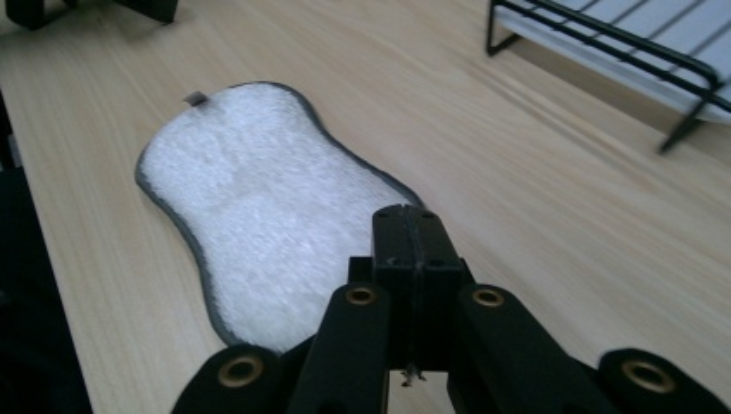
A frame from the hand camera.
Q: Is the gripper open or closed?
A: It's closed.
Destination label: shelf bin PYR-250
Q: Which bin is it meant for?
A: PYR-250
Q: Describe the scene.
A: A black gripper reaches over a light wood-grain table. A white fluffy pad with dark grey edging lies on the table, and part of a black wire rack is at the upper right. Part of a black object shows at the upper left.
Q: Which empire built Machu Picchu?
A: The Inca Empire
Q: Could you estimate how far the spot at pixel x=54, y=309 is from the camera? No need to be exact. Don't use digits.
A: twenty-five centimetres
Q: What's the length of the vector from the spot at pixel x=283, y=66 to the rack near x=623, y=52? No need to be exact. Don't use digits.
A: nineteen centimetres
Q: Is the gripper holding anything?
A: No, the gripper doesn't appear to be holding anything, though its tips are over the edge of a white fluffy pad.
